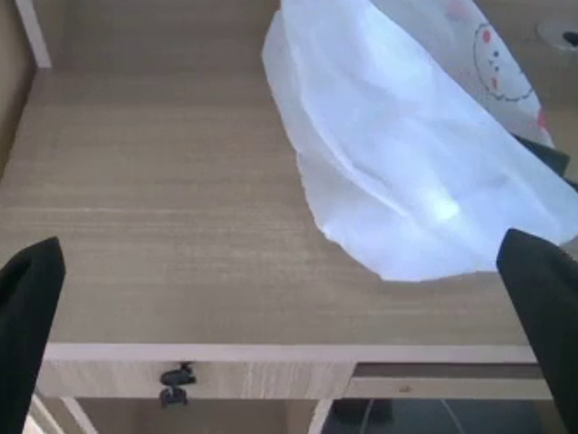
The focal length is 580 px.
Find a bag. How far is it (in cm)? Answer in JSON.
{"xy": [424, 181], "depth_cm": 41.7}
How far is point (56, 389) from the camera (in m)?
0.532
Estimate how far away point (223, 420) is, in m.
0.984
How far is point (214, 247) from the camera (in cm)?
47.2
